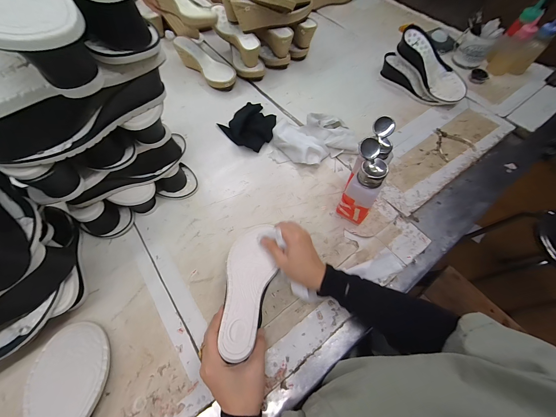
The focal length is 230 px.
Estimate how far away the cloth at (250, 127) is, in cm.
57.8
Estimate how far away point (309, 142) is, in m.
0.518
